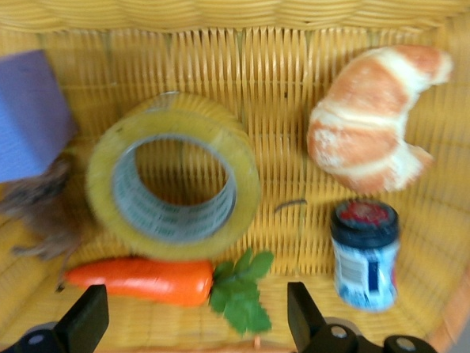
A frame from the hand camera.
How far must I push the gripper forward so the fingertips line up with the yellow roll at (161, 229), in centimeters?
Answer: 6.0
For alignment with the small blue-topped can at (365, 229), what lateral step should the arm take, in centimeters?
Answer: right by 11.7
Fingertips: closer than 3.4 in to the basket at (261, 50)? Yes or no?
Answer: no
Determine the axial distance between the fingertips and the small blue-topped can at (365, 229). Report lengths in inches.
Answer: 2.2
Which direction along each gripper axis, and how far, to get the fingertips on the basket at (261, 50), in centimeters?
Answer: right by 3.9; up by 13.6; forward by 4.9
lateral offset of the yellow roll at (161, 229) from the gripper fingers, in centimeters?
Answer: left by 3.0
